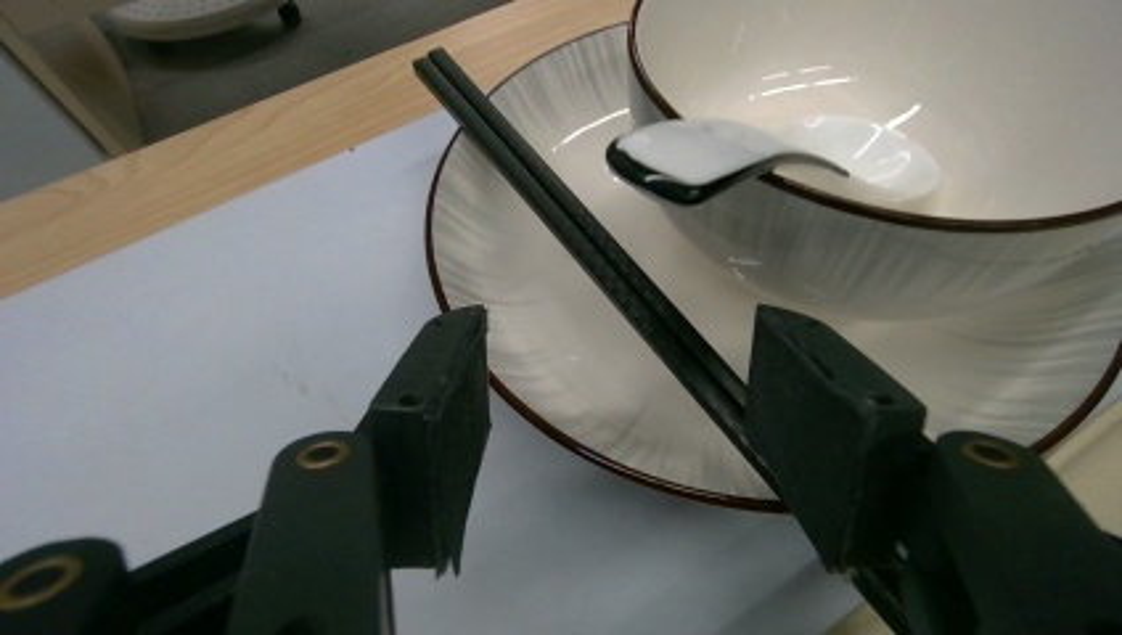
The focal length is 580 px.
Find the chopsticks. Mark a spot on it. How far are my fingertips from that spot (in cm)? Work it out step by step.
Where the fingertips would meet: pixel (610, 355), depth ≈ 11.4 cm
Chopsticks: pixel (583, 247), depth ≈ 14.3 cm
Forward = object depth - fingertip depth = 14.3 - 11.4 = 2.9 cm
Right of the fingertips ≈ -0.4 cm
Down from the fingertips ≈ -2.5 cm
Total distance = √(forward² + right² + down²) = √(2.9² + (-0.4)² + (-2.5)²) = 3.8 cm
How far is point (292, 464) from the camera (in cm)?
6.3
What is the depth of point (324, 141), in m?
0.268
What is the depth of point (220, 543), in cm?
6.0
